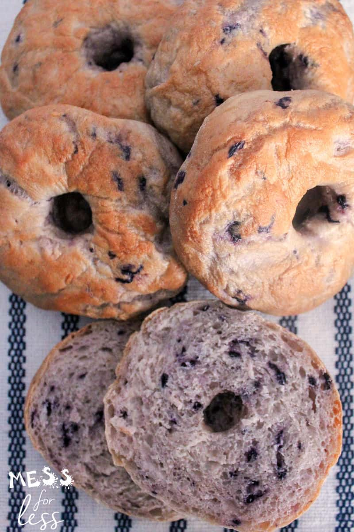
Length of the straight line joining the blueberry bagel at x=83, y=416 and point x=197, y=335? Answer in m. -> 0.064 m
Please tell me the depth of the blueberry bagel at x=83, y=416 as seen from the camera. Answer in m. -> 0.346 m
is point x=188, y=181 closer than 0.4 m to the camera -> yes
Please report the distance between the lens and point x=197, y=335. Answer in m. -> 0.329 m
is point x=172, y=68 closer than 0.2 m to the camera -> no
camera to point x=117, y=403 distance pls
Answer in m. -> 0.328 m
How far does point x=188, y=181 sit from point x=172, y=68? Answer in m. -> 0.051 m
